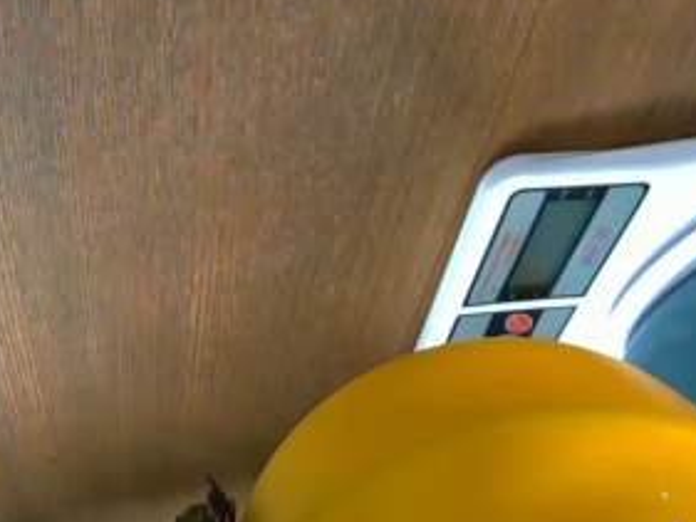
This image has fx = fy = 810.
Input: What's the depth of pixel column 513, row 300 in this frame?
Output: 13.8 inches
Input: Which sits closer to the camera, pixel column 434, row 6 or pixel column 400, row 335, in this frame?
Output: pixel column 434, row 6
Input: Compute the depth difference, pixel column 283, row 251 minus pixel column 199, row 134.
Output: 2.2 inches
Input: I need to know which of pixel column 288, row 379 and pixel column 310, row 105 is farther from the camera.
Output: pixel column 288, row 379
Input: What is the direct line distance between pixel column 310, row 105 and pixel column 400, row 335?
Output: 6.1 inches
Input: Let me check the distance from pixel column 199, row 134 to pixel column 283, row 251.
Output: 2.7 inches
